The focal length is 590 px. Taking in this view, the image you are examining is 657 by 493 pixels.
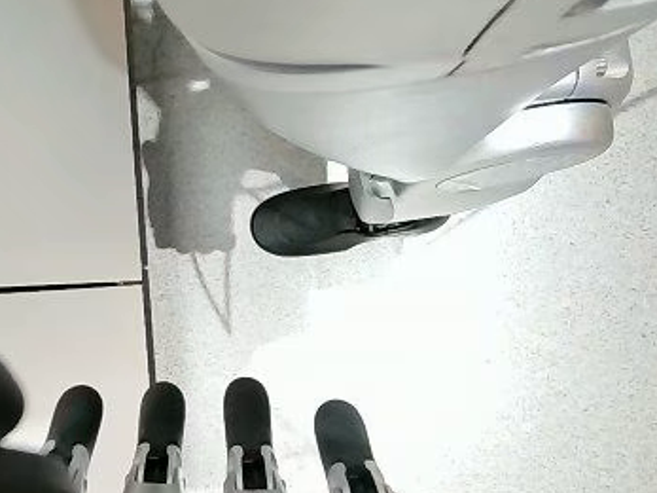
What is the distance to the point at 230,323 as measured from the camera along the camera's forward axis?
22.61 inches

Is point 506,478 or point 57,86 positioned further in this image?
point 506,478

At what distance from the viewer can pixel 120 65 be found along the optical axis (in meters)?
0.506

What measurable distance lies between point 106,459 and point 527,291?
406mm

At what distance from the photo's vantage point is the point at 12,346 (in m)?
0.289

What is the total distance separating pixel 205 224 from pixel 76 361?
0.790 ft

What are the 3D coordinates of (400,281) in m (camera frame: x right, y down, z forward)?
(0.065, 0.035, 0.596)

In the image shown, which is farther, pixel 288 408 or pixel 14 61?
pixel 288 408

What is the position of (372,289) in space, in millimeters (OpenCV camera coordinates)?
(39, 42, 592)

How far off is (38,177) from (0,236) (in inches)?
2.46

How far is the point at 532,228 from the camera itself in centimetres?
61.6

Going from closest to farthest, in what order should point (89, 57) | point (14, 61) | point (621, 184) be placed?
point (14, 61) < point (89, 57) < point (621, 184)

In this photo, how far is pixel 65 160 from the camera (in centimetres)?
37.6

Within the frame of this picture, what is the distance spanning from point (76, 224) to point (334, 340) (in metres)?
0.283

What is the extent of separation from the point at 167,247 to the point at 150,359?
11.3 cm

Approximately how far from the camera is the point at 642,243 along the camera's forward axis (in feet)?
2.076

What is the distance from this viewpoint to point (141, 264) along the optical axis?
20.52 inches

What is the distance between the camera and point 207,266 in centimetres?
57.9

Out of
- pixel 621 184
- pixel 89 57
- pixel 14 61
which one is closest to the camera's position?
pixel 14 61

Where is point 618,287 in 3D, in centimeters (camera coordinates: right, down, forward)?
(24.8, 4.1, 62.1)

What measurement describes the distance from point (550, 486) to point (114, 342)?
1.321 feet

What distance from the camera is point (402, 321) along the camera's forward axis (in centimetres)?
59.0
